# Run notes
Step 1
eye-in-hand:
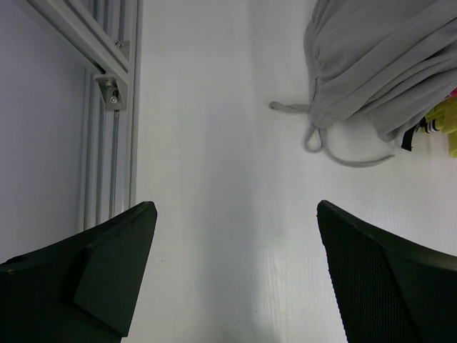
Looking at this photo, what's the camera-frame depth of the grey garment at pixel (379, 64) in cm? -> approximately 25.9cm
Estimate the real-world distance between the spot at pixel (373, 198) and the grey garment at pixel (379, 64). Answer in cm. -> approximately 23.2cm
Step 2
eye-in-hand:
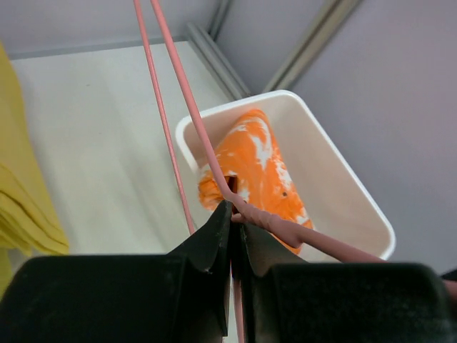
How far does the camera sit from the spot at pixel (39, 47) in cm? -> approximately 56.3cm
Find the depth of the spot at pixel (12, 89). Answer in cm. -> approximately 37.6cm
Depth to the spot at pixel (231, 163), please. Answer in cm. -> approximately 34.6cm
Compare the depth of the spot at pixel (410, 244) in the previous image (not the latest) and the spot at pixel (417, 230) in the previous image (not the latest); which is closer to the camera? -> the spot at pixel (410, 244) in the previous image (not the latest)
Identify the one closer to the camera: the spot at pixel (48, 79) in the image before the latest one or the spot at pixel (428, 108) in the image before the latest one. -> the spot at pixel (428, 108) in the image before the latest one
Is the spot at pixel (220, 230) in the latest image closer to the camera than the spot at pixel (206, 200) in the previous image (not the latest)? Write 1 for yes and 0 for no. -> 1
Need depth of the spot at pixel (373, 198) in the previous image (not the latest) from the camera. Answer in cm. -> approximately 42.4cm
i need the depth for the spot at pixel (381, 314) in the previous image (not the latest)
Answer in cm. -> approximately 8.3cm
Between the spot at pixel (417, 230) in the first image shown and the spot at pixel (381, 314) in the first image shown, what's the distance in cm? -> approximately 40.5cm
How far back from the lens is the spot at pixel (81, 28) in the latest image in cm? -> approximately 58.0cm
